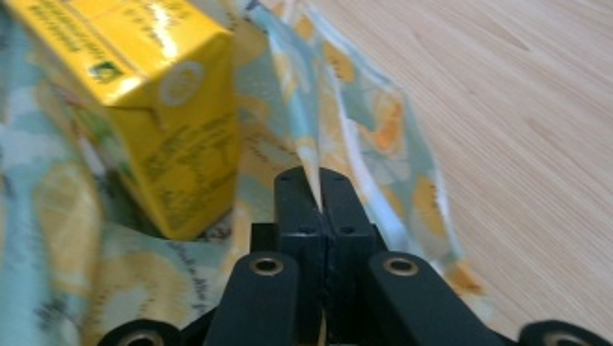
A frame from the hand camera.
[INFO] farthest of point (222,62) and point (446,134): Point (446,134).
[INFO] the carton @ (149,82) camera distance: 4in.
